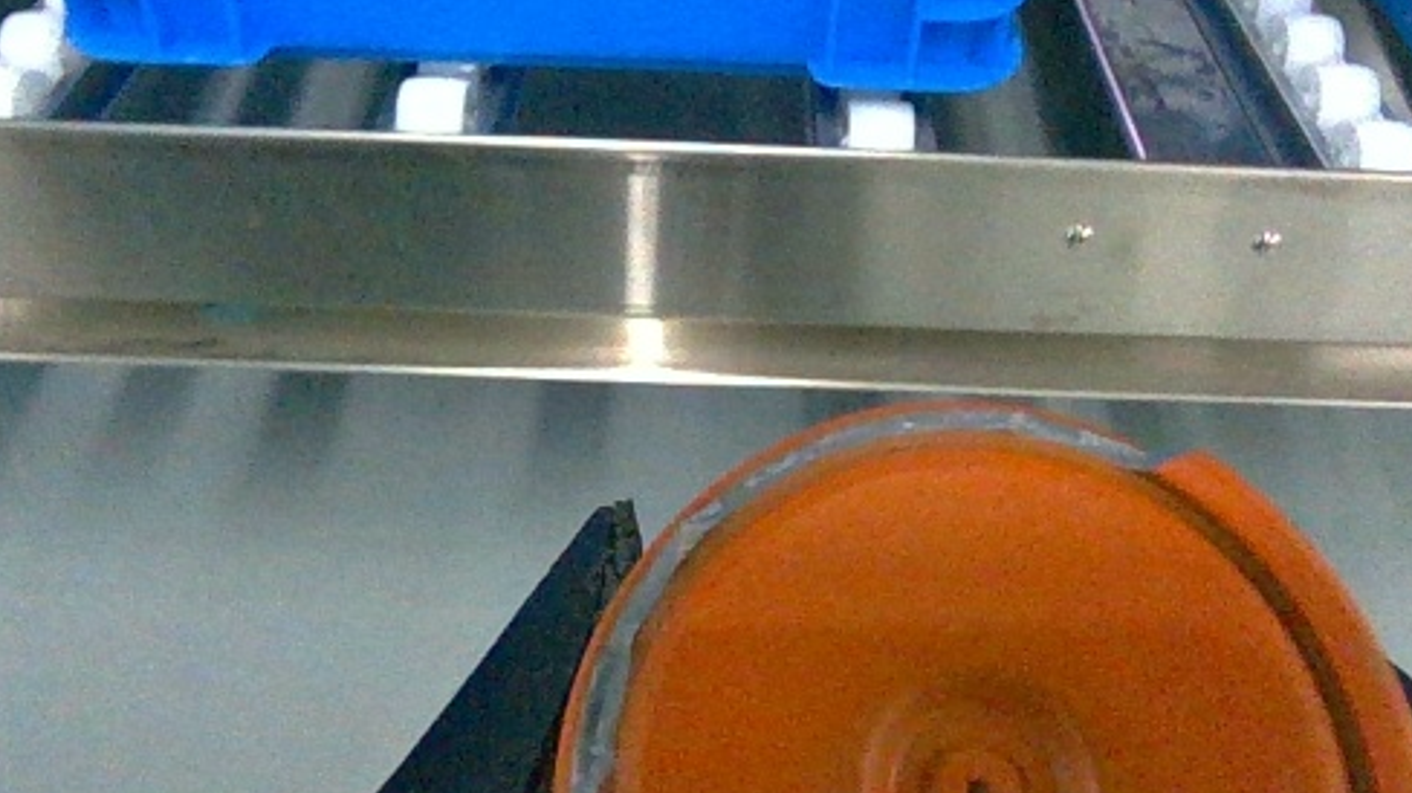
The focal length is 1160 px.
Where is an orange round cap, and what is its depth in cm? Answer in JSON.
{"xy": [976, 710], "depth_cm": 6.4}
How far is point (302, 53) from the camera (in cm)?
37.0
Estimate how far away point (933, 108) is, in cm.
39.6
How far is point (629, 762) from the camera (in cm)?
6.5
